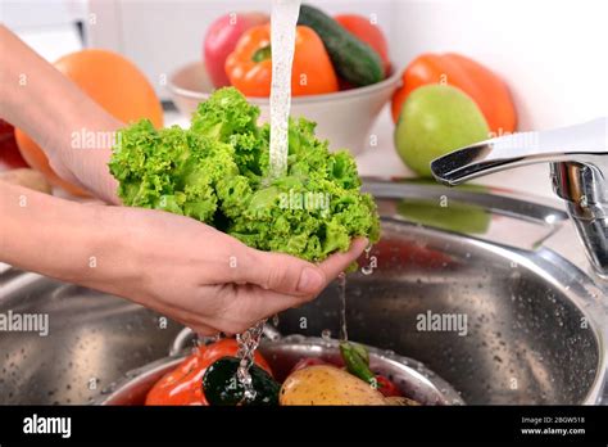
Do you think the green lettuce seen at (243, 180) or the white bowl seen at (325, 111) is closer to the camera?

The green lettuce.

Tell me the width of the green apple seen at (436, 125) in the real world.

3.3 in.

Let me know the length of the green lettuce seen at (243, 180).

7.5 in.

